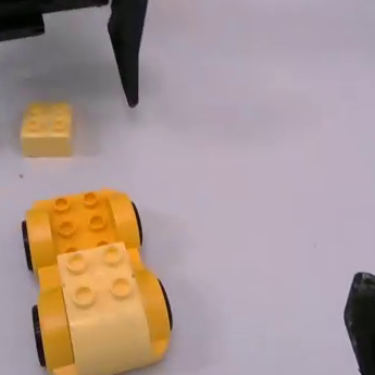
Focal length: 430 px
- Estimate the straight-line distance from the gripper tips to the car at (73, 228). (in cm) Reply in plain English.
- Straight-line range from the fingertips to the car at (73, 228): 13.1 centimetres.
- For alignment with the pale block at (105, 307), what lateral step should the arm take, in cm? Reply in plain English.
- Laterally, the pale block at (105, 307) lies away from the gripper tips by 1.4 centimetres left.
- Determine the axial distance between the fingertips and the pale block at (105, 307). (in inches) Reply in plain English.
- Projected onto the approach axis, the distance from the fingertips to the pale block at (105, 307) comes to 2.3 inches.
